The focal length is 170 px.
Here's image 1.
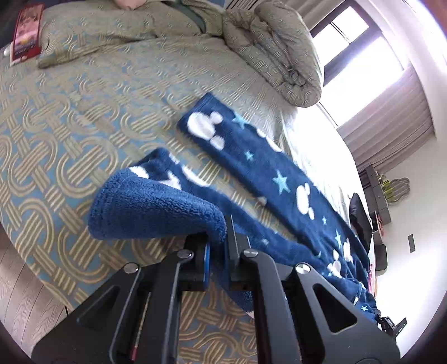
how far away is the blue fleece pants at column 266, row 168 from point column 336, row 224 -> 12.7 in.
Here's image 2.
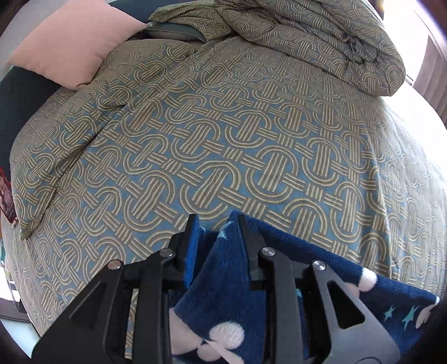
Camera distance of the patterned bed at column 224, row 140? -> 10.0 in.
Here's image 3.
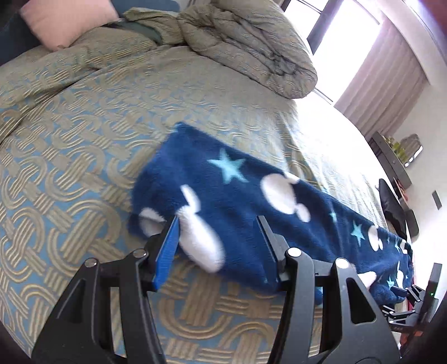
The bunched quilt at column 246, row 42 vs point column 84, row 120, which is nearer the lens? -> Point column 84, row 120.
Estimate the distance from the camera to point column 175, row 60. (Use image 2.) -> 14.9 in.
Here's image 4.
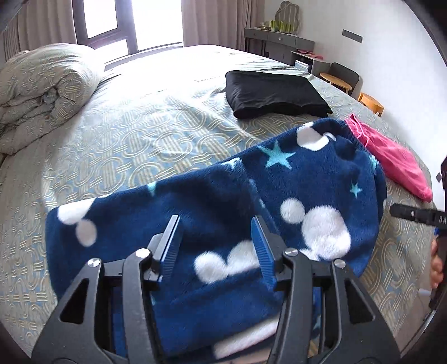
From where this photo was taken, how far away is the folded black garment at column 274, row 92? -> 14.9 in.
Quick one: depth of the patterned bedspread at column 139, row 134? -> 13.1 in.
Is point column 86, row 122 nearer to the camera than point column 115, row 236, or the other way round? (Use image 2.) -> Point column 115, row 236.
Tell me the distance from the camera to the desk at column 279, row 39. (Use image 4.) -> 62.1 in.
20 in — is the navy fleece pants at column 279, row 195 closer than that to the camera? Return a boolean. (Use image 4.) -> True
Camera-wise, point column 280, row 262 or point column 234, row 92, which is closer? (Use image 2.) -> Point column 280, row 262.
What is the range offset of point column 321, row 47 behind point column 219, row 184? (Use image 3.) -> 51.4 in.
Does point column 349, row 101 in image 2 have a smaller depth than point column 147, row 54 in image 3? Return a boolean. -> True
